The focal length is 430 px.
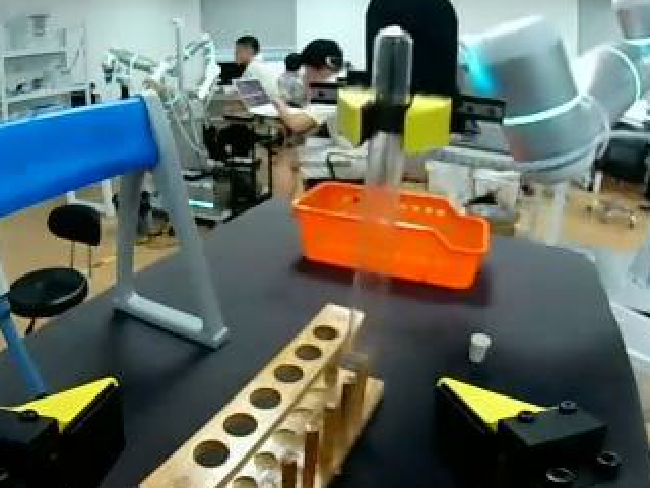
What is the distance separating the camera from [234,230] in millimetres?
768

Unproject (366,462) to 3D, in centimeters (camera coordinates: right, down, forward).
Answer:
(3.8, 18.1, 32.6)

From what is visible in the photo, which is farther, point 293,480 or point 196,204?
point 196,204

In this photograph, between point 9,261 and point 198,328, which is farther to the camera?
point 9,261

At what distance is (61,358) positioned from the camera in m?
0.404

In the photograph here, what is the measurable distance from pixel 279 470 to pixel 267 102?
9.443ft

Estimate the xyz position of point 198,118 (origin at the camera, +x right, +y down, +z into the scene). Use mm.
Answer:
(-920, -920, 2981)

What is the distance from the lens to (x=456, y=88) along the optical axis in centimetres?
28.2

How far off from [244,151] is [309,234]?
9.809 feet

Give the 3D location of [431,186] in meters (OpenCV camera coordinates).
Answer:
(0.947, -0.501, 3.715)

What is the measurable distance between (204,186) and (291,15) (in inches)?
150.27

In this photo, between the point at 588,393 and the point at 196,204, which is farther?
the point at 196,204

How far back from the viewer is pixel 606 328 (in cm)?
50.4

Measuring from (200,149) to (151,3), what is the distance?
3595mm

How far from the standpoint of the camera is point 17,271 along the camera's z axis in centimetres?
210.4

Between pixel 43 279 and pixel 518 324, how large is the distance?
1491 millimetres

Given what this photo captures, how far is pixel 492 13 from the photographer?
441.5 centimetres

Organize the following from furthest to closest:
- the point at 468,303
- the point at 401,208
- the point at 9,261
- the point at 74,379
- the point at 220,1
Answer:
the point at 220,1, the point at 9,261, the point at 401,208, the point at 468,303, the point at 74,379

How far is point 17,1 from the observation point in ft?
10.494

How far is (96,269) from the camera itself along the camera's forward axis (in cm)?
220.7

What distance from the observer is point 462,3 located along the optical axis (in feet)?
14.729

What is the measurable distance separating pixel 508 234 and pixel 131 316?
89.18 inches

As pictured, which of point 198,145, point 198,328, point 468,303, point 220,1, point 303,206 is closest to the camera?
point 198,328
